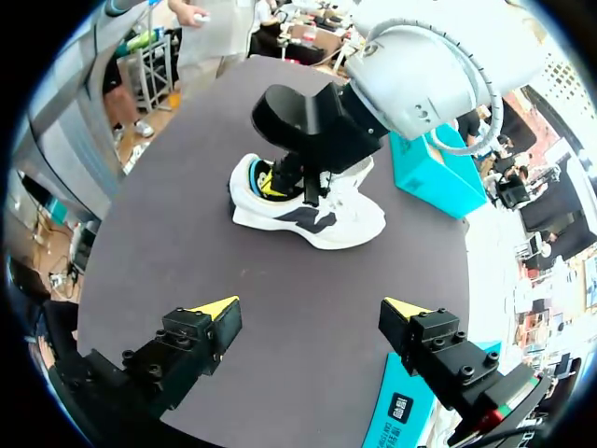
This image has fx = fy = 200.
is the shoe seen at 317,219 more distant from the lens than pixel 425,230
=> No.
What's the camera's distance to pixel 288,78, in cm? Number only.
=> 57.9
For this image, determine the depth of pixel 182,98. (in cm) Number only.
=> 68.4
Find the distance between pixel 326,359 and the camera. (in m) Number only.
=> 0.284
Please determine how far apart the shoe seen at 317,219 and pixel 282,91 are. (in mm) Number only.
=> 198
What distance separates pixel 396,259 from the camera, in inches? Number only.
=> 15.8
